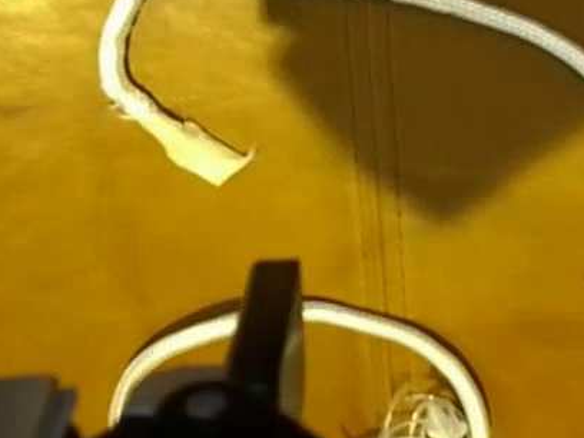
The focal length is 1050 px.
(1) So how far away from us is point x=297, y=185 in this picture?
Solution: 321 mm
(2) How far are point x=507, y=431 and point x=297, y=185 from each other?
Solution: 108 mm
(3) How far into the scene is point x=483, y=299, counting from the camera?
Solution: 325 mm
